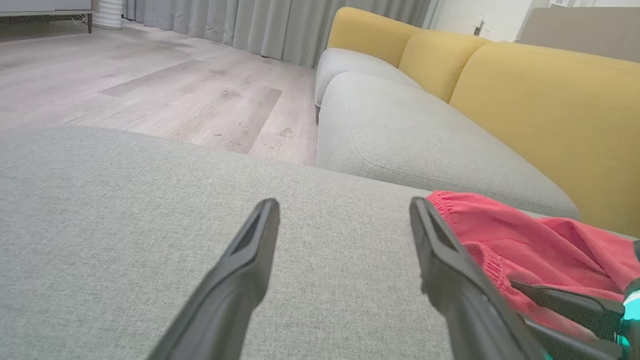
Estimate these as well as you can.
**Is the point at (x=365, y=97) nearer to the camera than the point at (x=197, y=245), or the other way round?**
The point at (x=197, y=245)

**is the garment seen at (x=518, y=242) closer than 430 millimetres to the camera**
Yes

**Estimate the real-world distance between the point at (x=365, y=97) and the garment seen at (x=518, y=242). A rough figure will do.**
824 millimetres

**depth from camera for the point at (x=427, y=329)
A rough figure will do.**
226 millimetres

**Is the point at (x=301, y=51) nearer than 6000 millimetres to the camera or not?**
Yes

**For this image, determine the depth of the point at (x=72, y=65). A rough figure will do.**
1734 millimetres

